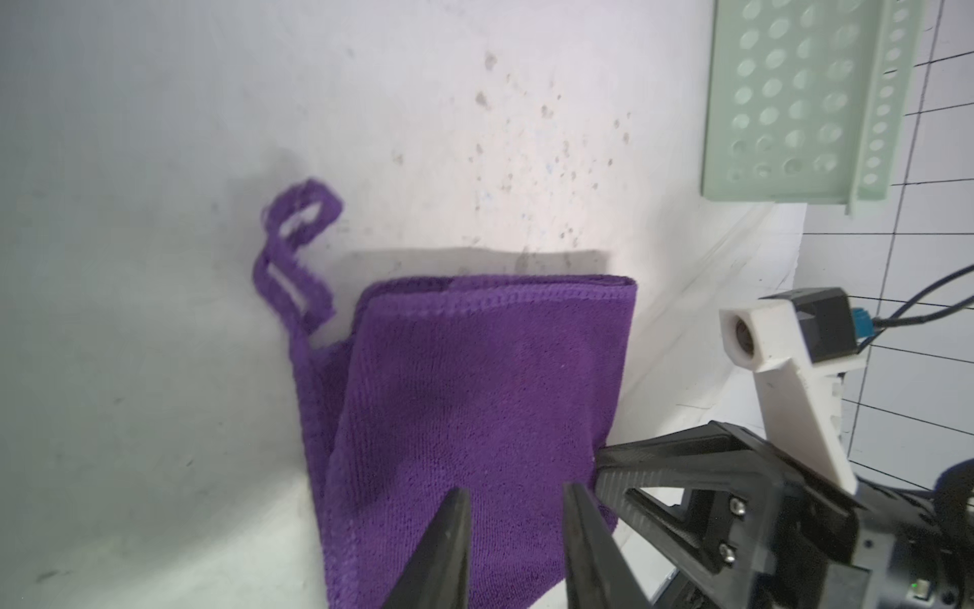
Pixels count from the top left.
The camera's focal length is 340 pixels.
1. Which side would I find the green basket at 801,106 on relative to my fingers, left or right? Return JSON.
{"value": "right"}
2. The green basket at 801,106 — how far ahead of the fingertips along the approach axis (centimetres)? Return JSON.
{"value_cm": 16.0}
